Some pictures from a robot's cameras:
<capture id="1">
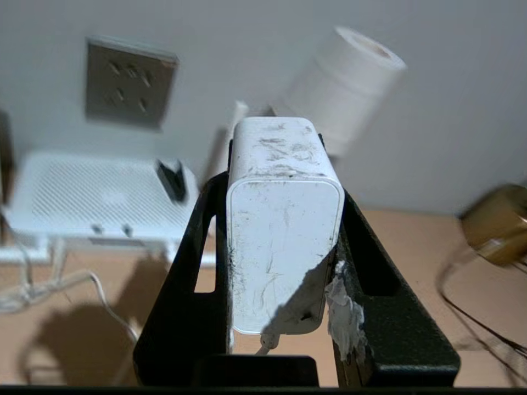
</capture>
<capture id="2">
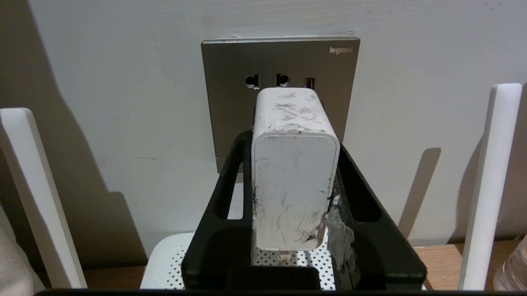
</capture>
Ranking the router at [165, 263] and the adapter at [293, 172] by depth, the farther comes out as the router.
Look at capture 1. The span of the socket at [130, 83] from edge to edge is 3.4 in.
